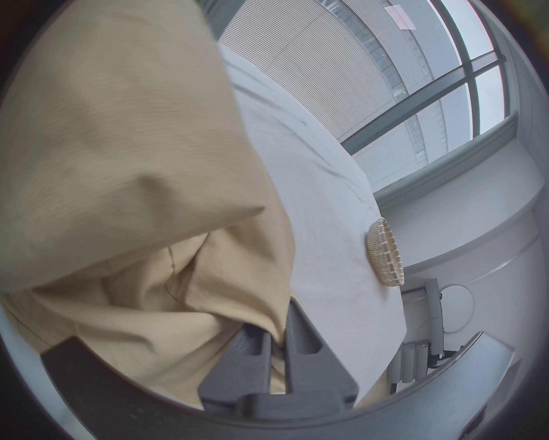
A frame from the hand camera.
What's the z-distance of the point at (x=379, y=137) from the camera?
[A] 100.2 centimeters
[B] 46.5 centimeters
[A]
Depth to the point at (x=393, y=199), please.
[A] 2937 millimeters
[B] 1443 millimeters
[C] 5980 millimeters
[B]
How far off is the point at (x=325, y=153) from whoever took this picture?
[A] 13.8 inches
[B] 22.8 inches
[B]
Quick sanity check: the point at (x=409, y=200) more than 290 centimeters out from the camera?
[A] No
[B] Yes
[A]
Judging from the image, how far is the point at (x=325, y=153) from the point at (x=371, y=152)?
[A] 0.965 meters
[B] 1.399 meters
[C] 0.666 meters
[A]
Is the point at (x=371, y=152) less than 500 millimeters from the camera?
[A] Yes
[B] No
[B]
